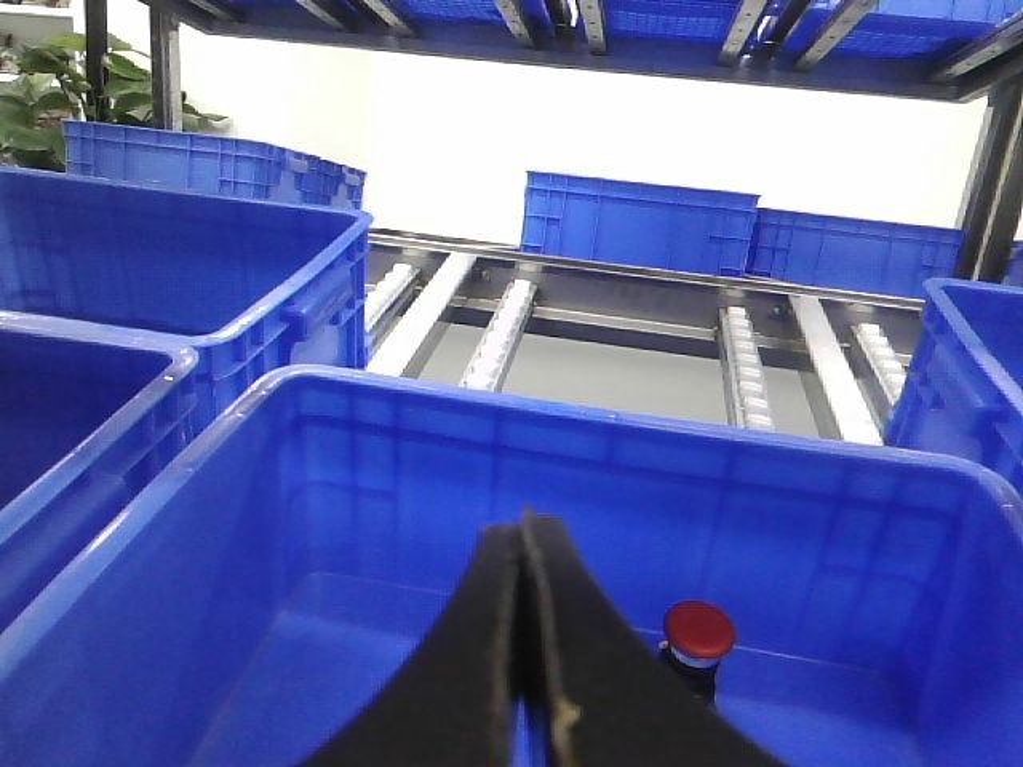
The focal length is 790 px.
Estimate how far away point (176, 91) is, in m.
2.087
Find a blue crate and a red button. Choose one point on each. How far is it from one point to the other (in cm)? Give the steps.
Blue crate: pixel (598, 219), depth ≈ 148.2 cm
Red button: pixel (697, 630), depth ≈ 43.5 cm
Offset in the image plane ≈ 42.6 cm
Depth offset = 148.2 - 43.5 = 104.7 cm
Total distance = √(offset in the image plane² + depth offset²) = √(42.6² + 104.7²) = 113.0 cm
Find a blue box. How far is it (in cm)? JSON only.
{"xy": [240, 614], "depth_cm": 46.6}
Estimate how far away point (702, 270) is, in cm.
147.4
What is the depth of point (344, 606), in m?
0.531
